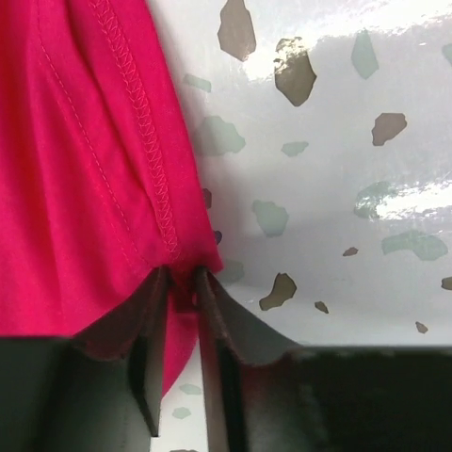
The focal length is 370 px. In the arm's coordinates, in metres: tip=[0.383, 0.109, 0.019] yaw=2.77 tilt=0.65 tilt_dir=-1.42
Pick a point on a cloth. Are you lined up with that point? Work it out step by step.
Cloth: at (38, 184)
Going straight down, the gripper lands at: (181, 276)
Offset right in the picture ≈ -0.063 m
Offset up in the picture ≈ 0.033 m
Picture right, in the arm's axes = (cos(yaw), sin(yaw)) = (cos(2.77), sin(2.77)) = (-0.932, 0.363)
Picture up, in the arm's axes = (-sin(yaw), cos(yaw)) = (-0.363, -0.932)
Move = offset right × picture right + offset up × picture up = -0.063 × (-0.932, 0.363) + 0.033 × (-0.363, -0.932) = (0.047, -0.054) m
Goal = tip + move = (0.383, 0.109) + (0.047, -0.054) = (0.430, 0.055) m
Distance to move = √(0.047² + (-0.054)²) = 0.072 m
Lined up (within 0.02 m)? 0.072 ≥ 0.02, so no
